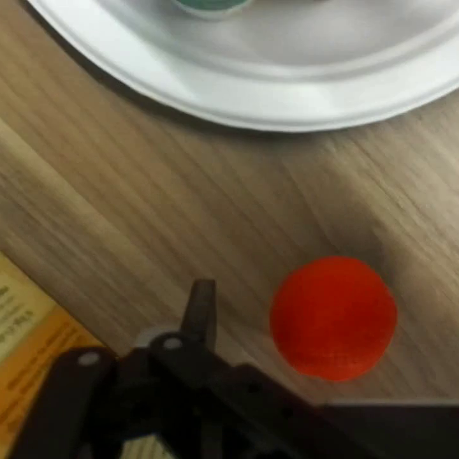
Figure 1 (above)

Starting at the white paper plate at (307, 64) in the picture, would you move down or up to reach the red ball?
down
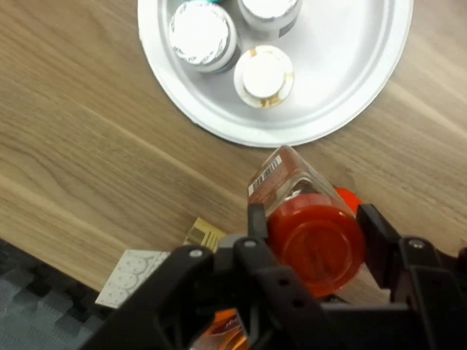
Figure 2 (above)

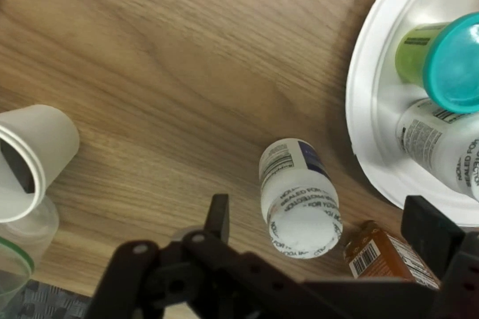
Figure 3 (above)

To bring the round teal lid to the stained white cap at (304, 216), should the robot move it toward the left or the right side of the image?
left
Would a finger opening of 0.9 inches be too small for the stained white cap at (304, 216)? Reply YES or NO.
YES
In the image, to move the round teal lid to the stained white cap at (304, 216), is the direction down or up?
down
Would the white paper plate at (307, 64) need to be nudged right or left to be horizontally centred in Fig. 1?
left
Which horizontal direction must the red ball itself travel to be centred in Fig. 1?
left
